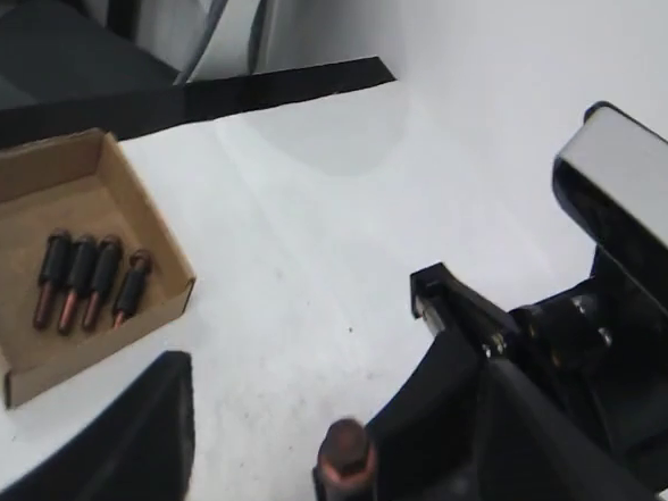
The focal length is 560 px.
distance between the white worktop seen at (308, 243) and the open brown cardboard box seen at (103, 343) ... 0.21 metres
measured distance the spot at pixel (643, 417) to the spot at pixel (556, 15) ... 0.49 metres
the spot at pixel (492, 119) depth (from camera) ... 0.66 metres
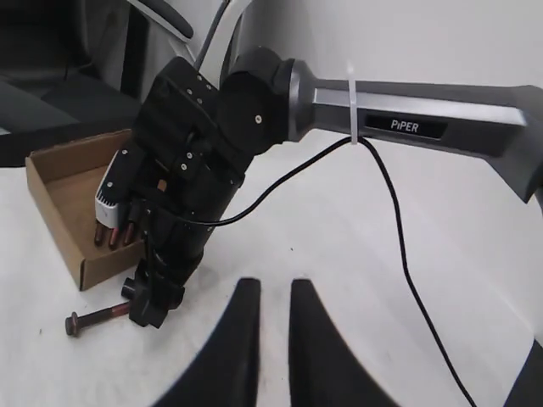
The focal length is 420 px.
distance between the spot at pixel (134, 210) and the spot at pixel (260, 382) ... 0.21 metres
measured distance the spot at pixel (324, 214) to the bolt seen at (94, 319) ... 0.35 metres
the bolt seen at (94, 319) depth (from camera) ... 0.40 metres
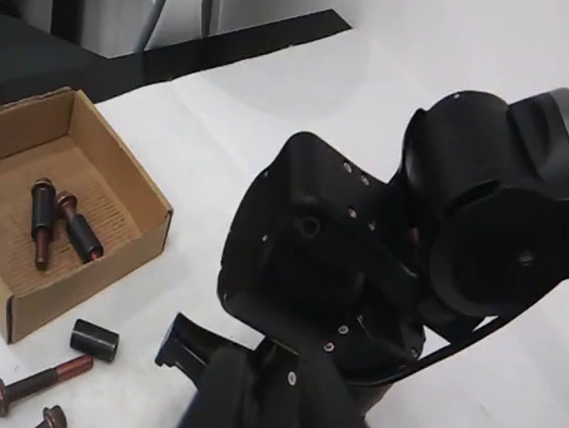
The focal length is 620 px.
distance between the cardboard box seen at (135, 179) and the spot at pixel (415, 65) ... 0.43 metres
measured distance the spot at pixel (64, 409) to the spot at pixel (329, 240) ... 0.23 metres
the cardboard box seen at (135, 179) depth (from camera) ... 0.49 metres
